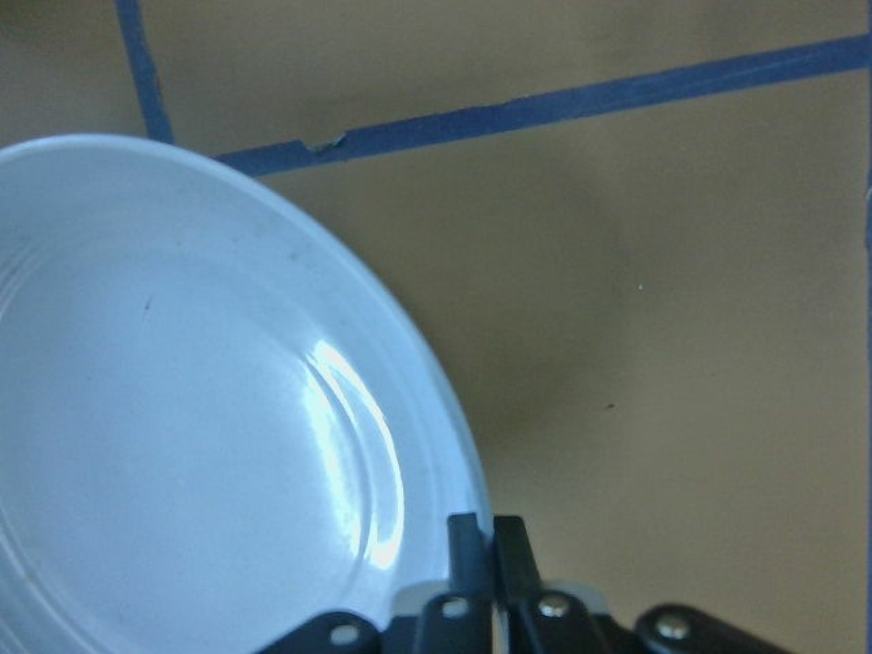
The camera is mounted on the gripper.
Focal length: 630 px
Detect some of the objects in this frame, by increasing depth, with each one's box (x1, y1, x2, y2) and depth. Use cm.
1. blue tape: [217, 34, 869, 176], 19.3 cm
2. blue tape: [116, 0, 174, 143], 22.9 cm

